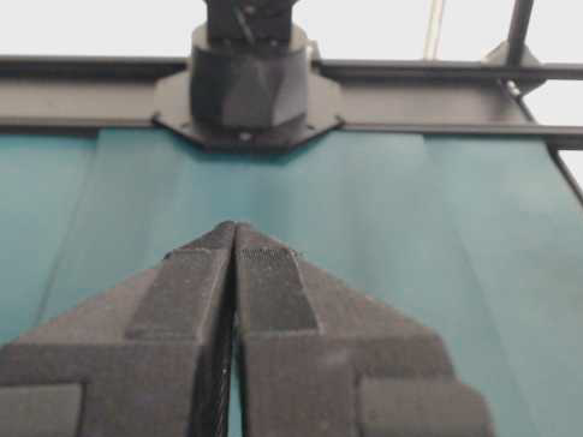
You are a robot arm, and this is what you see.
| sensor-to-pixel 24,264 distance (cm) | 60.9 |
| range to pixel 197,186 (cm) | 72.8 |
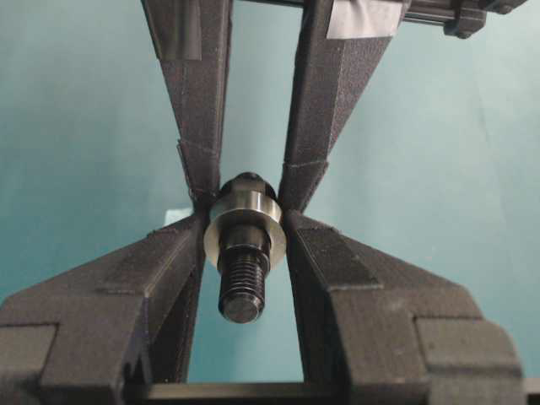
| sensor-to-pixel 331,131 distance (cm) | 15.6 |
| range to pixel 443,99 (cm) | 36.5 |
